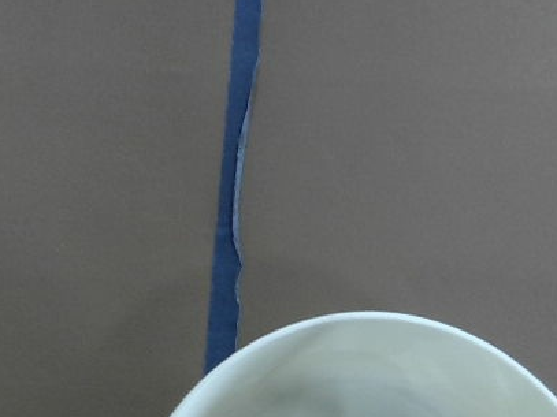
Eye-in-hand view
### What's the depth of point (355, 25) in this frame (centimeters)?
22.9 centimeters

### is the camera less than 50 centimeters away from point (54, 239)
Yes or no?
Yes

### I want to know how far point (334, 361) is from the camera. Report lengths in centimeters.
18.1 centimeters

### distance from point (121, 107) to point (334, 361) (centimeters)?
11.2 centimeters

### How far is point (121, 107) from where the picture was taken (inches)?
8.6 inches

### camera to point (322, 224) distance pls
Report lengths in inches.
8.3 inches

